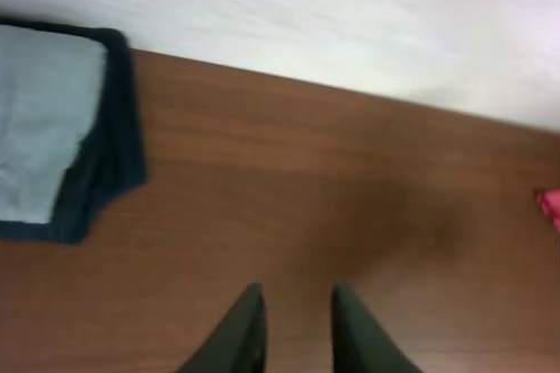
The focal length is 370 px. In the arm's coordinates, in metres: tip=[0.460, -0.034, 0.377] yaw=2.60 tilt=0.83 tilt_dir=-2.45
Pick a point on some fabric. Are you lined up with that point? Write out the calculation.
Fabric: pixel (21, 73)
Where the gripper would land if lowered vertically: (190, 292)
Error right in the image ~ -0.193 m
Error up in the image ~ 0.206 m
Image right, in the arm's axes = (cos(yaw), sin(yaw)) = (cos(2.60), sin(2.60)) = (-0.857, 0.516)
Image up, in the arm's axes = (-sin(yaw), cos(yaw)) = (-0.516, -0.857)
Move = error right * image right + error up * image up = -0.193 * (-0.857, 0.516) + 0.206 * (-0.516, -0.857) = (0.059, -0.276) m
Goal = tip + move = (0.460, -0.034) + (0.059, -0.276) = (0.519, -0.310) m
Distance to move = sqrt(0.059**2 + (-0.276)**2) = 0.282 m
Lined up (within 0.02 m)? 0.282 >= 0.02, so no
